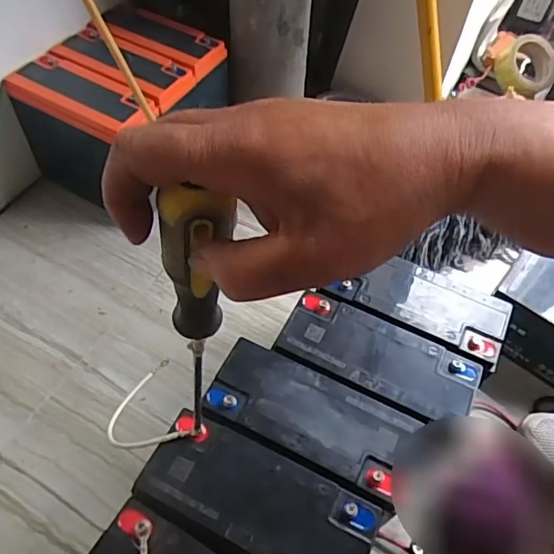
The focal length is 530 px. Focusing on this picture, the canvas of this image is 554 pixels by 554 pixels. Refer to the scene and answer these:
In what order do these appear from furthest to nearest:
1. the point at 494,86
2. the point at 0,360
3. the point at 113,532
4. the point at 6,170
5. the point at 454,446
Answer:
the point at 494,86 > the point at 6,170 > the point at 0,360 > the point at 454,446 > the point at 113,532

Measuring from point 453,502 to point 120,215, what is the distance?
463mm

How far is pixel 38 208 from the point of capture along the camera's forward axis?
2.536ft

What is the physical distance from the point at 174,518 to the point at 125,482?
0.651 feet

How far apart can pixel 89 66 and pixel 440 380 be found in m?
0.577

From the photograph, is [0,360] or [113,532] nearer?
[113,532]

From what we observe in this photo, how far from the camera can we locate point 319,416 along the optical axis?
431mm

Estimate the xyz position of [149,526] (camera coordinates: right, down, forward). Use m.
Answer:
(-0.091, 0.177, 0.377)

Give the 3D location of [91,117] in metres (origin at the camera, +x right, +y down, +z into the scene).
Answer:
(-0.224, -0.192, 0.641)

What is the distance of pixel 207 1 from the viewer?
2.436ft

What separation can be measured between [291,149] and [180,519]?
0.989 feet

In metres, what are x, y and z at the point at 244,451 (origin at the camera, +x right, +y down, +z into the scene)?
(-0.026, 0.136, 0.412)

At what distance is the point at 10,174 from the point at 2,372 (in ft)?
0.976

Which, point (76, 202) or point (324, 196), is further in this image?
point (76, 202)

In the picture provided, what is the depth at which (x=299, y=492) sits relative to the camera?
39.7 centimetres

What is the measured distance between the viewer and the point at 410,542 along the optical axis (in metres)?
0.527

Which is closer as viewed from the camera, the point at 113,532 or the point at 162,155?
the point at 162,155

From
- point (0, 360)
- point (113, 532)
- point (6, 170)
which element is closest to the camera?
point (113, 532)

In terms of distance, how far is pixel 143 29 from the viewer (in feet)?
2.421

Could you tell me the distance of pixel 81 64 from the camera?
0.691m

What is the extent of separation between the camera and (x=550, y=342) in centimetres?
60.6

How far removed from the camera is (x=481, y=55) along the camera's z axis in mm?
1009

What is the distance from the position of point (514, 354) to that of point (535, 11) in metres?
0.809
